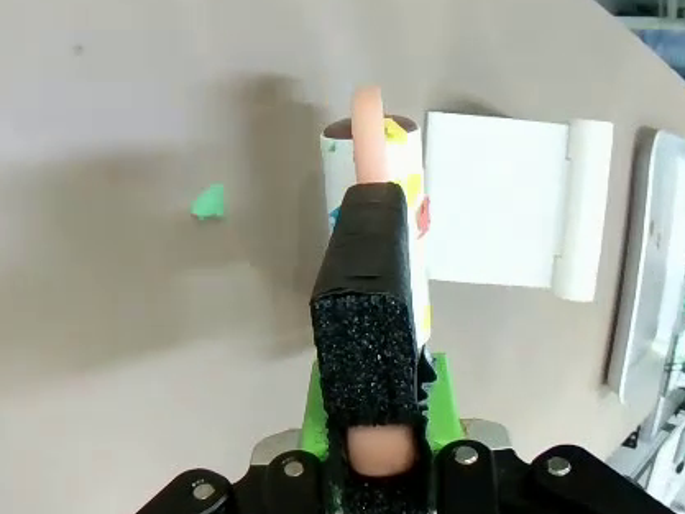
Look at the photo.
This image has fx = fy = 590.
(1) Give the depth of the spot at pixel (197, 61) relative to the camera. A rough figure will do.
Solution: 9 in or so.
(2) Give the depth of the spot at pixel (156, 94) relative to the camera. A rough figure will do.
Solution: 9 in or so.
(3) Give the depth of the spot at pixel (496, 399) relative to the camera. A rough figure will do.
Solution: 19 in or so.
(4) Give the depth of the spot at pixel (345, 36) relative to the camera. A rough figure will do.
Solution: 11 in or so.
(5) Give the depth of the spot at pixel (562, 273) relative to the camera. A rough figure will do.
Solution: 13 in or so.
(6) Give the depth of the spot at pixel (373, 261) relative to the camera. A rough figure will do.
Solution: 5 in or so.
